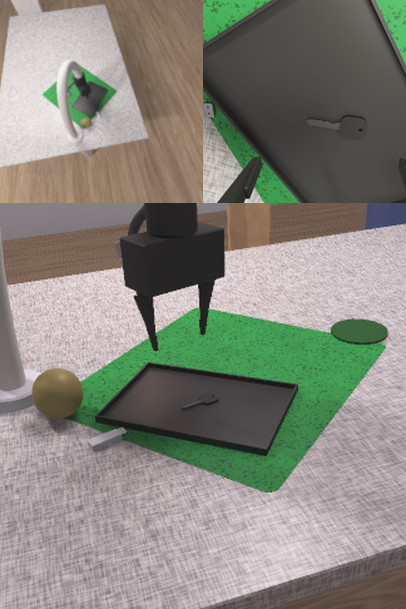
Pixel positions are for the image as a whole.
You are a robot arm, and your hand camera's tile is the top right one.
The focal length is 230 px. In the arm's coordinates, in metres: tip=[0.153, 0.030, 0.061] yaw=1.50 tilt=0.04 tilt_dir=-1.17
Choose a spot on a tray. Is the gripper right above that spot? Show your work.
Tray: at (325, 77)
Going straight down, the gripper lands at: (334, 92)
Error right in the picture ≈ -0.008 m
Error up in the picture ≈ 0.014 m
Picture right, in the arm's axes = (cos(yaw), sin(yaw)) = (cos(1.50), sin(1.50)) = (0.071, 0.997)
Picture up, in the arm's axes = (-sin(yaw), cos(yaw)) = (-0.997, 0.071)
Move = error right × picture right + error up × picture up = -0.008 × (0.071, 0.997) + 0.014 × (-0.997, 0.071) = (-0.015, -0.007) m
Goal = tip + move = (0.153, 0.030) + (-0.015, -0.007) = (0.138, 0.023) m
Distance to move = √((-0.015)² + (-0.007)²) = 0.017 m
Lined up (within 0.02 m)? 0.017 < 0.02, so yes
